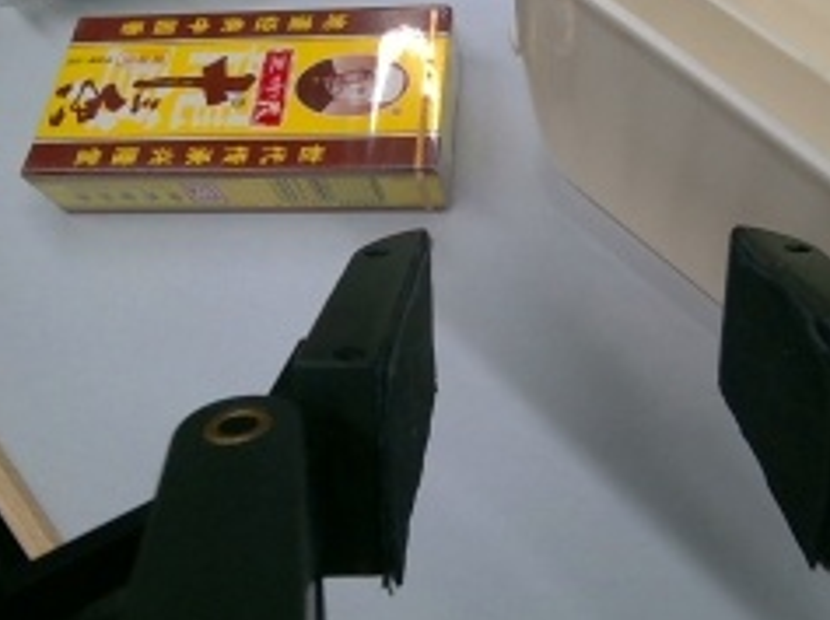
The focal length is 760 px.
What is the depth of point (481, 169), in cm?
23.1
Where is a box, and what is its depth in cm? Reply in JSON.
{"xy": [253, 106], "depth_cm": 21.8}
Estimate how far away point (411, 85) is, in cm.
21.8
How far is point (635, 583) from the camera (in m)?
0.177
